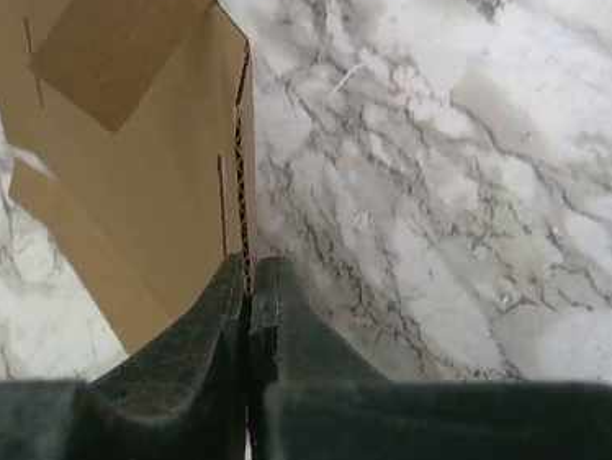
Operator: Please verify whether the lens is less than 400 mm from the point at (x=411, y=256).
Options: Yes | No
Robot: Yes
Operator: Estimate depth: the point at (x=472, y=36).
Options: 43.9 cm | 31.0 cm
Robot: 31.0 cm
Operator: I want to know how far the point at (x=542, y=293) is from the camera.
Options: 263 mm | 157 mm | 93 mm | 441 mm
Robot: 263 mm
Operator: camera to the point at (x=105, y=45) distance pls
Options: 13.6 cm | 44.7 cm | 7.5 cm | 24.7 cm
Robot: 13.6 cm
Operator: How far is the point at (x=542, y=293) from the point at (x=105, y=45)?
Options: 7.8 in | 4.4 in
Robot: 7.8 in
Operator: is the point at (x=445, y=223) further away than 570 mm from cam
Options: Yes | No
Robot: No
